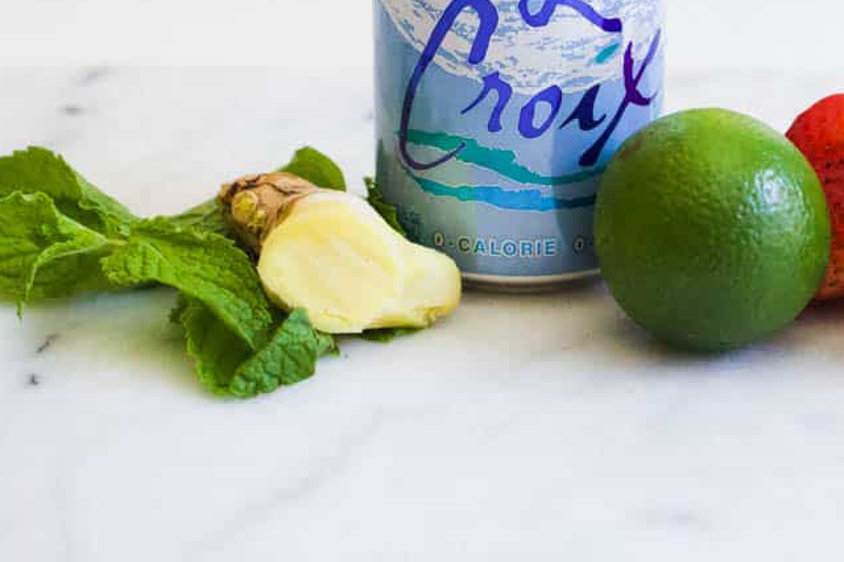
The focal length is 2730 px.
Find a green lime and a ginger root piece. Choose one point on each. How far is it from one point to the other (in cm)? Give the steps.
Green lime: at (710, 228), depth ≈ 54.7 cm
Ginger root piece: at (338, 255), depth ≈ 57.0 cm
Offset in the image plane ≈ 7.7 cm
Depth offset = 57.0 - 54.7 = 2.3 cm
Straight-line distance = sqrt(offset in the image plane^2 + depth offset^2) = sqrt(7.7^2 + 2.3^2) = 8.0 cm
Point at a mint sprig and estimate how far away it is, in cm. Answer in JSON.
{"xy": [140, 252], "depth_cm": 57.3}
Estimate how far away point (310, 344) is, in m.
0.56
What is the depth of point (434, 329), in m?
0.58
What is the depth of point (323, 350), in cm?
57.0
